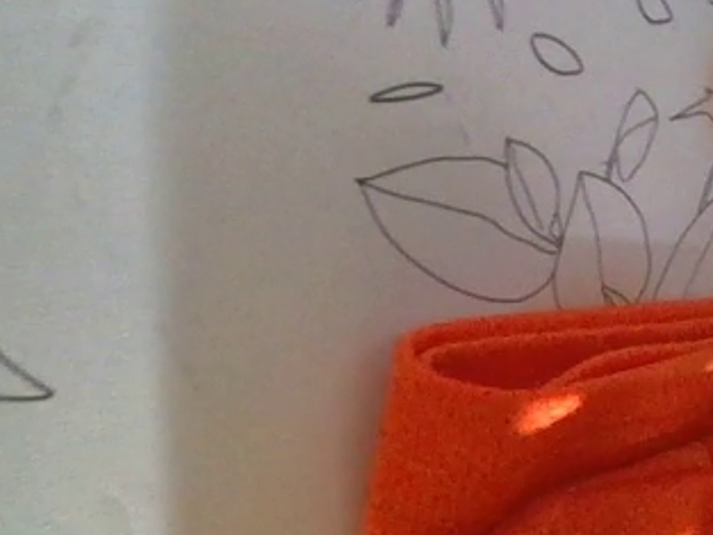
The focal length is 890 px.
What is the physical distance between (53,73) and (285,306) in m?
0.026

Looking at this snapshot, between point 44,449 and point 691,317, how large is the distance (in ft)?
0.234

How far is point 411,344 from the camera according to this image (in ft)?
0.281

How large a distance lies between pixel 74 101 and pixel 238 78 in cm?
1.3

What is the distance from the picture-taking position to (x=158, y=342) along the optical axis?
0.075 m

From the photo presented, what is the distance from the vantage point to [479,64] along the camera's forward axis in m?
0.088

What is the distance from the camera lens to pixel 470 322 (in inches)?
3.54

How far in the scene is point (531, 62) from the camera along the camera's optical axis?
9.1cm

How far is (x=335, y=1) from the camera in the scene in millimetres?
79

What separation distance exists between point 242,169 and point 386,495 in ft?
0.108

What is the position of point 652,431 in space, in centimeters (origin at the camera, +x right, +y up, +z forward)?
(3.2, -1.7, 9.1)

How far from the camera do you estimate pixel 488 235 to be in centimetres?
9.1

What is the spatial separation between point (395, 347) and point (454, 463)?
0.042 feet

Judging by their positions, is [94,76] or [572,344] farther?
[572,344]

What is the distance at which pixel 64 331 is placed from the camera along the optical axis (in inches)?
2.82

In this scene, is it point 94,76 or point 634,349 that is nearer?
point 94,76

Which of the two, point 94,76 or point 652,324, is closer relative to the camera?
point 94,76

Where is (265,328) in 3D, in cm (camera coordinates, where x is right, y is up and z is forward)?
(-0.8, -0.6, 8.0)

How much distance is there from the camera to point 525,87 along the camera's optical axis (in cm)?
9.1

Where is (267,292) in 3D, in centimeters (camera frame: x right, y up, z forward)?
(-0.8, -0.2, 8.0)

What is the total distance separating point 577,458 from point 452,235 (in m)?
0.026
